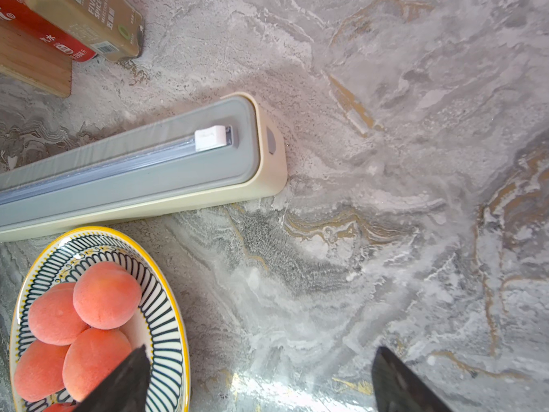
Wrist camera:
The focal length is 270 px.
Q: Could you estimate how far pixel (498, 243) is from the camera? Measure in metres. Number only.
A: 0.168
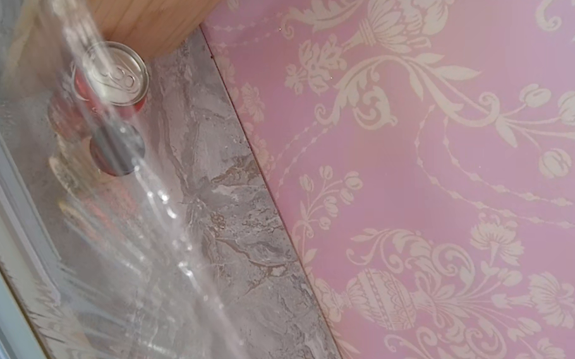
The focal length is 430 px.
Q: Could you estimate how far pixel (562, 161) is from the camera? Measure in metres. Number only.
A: 0.345
